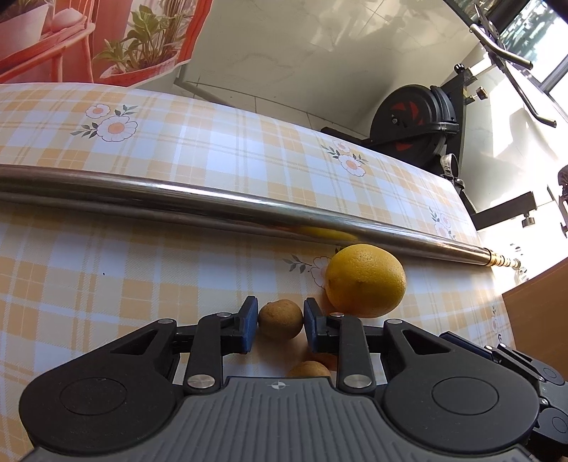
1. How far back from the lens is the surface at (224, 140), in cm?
24.2 cm.
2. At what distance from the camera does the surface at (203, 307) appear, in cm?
15.8 cm.
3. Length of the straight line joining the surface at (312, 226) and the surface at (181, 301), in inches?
4.2 in.
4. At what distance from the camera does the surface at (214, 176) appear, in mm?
213 mm.
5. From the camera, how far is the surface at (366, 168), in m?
0.328 m.
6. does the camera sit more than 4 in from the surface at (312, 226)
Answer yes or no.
Yes.
